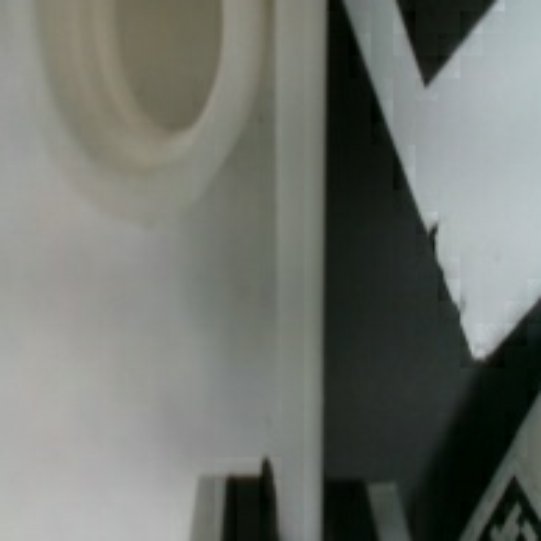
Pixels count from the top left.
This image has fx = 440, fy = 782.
Question: I want to know how far the spot at (196,453) is from the camera.
Answer: 0.099 meters

Question: Judging from the image, how far is the spot at (333,204) from the spot at (444,478)?
Answer: 0.067 meters

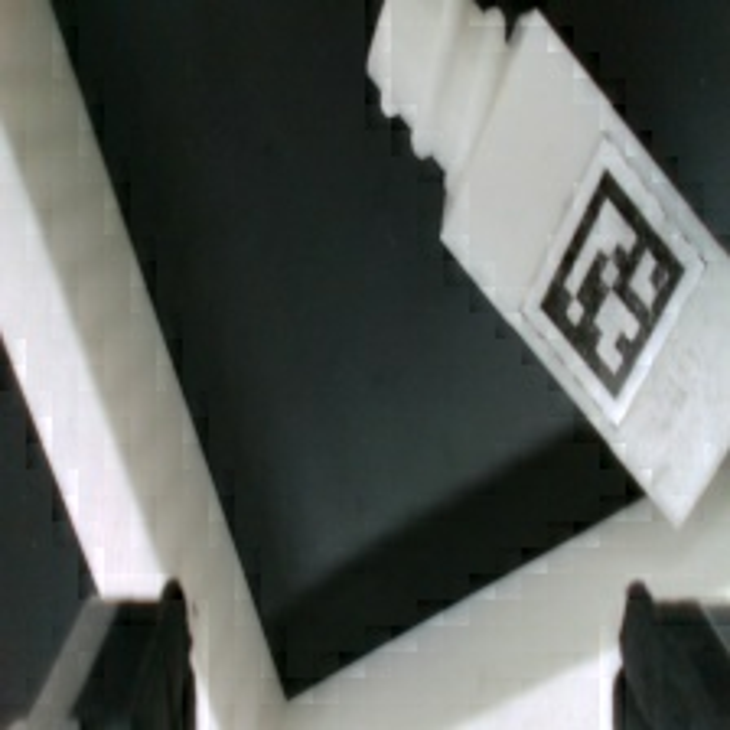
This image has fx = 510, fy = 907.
Question: I want to know how far the spot at (405,663) is from the camera.
Answer: 0.154 meters

Question: Judging from the image, how far is the spot at (118,539) from the spot at (226,483)?
Answer: 0.034 meters

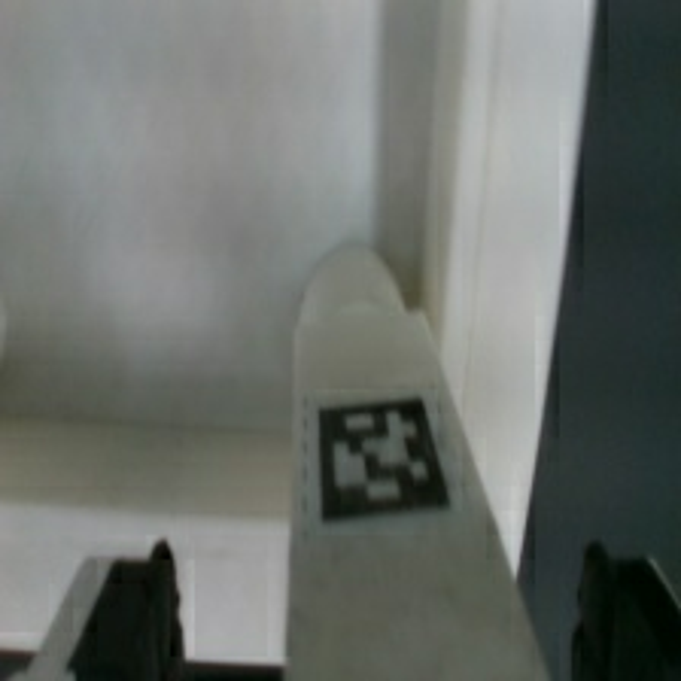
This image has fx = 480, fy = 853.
Question: I want to know how far the spot at (244,360) is from the camera.
Answer: 0.144 meters

Question: Judging from the image, how far is the spot at (183,247) from the spot at (259,366)?
Answer: 0.029 meters

